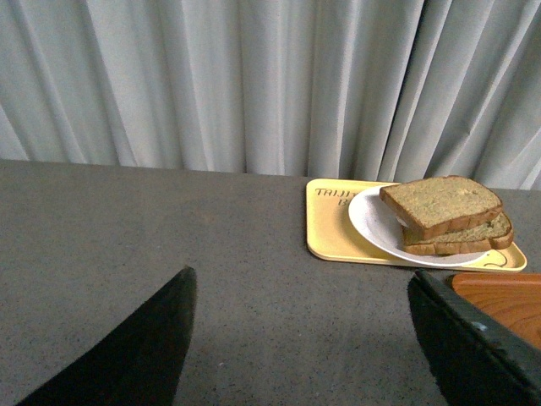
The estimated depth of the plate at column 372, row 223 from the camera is 53 cm.
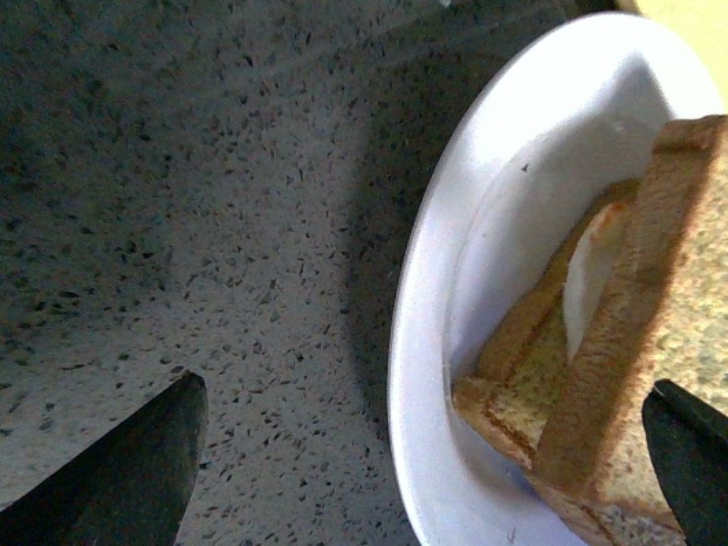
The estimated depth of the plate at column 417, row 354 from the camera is 14 cm.
